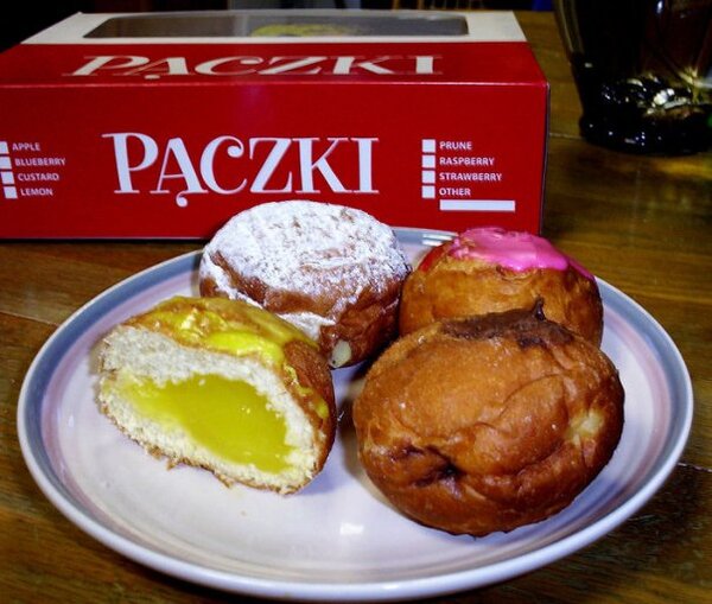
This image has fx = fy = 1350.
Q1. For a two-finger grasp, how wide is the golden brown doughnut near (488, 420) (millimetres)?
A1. 94 mm

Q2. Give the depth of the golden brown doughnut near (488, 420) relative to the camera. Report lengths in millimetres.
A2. 465 mm

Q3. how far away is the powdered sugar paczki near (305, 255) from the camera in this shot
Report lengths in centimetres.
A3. 58.7 cm

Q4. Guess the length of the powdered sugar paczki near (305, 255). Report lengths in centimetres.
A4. 8.9 cm

